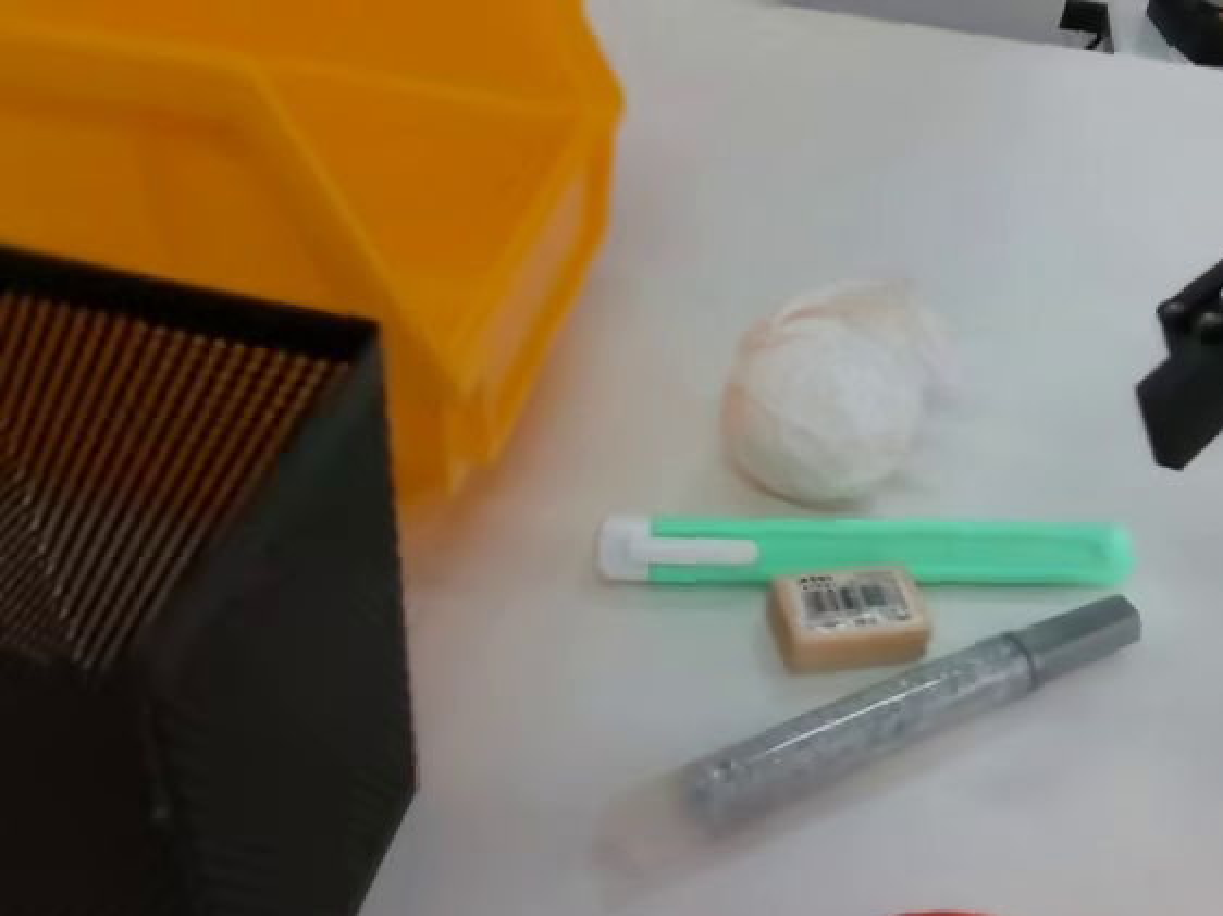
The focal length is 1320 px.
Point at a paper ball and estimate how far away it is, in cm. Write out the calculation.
Pixel: (832, 401)
Endpoints: (834, 283), (834, 505)
Span in the image = 505 - 283 = 222 px
True span ≈ 5.5 cm
Distance from the camera = focal length · true span / span in the image = 1320 · 5.5 / 222 = 32.7 cm
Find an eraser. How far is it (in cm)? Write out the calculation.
Pixel: (849, 621)
Endpoints: (772, 627), (928, 612)
Span in the image = √((928 - 772)² + (627 - 612)²) = 157 px
True span ≈ 3.5 cm
Distance from the camera = focal length · true span / span in the image = 1320 · 3.5 / 157 = 29.4 cm
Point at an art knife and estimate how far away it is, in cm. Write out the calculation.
Pixel: (867, 547)
Endpoints: (597, 549), (1132, 554)
Span in the image = √((1132 - 597)² + (554 - 549)²) = 535 px
True span ≈ 12.8 cm
Distance from the camera = focal length · true span / span in the image = 1320 · 12.8 / 535 = 31.6 cm
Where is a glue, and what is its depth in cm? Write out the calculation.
Pixel: (891, 716)
Endpoints: (895, 678), (923, 739)
Span in the image = √((923 - 895)² + (739 - 678)²) = 67 px
True span ≈ 1.4 cm
Distance from the camera = focal length · true span / span in the image = 1320 · 1.4 / 67 = 27.6 cm
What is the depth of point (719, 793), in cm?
26.0
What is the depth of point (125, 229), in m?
0.259
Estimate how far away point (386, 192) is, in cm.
37.1
